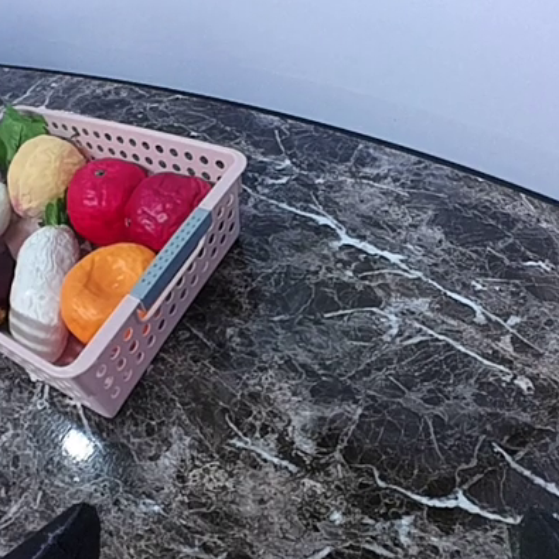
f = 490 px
Query: Say someone nudges the white radish at <47, 255> straight toward the middle of the picture. Would it slide left or right?
(A) right (B) left
Result: (A)
Query: Fill the blank with right or left so the sentence is incorrect for the camera view: 'The gripper is not to the ___ of the white radish at <47, 255>.'
(A) left (B) right
Result: (B)
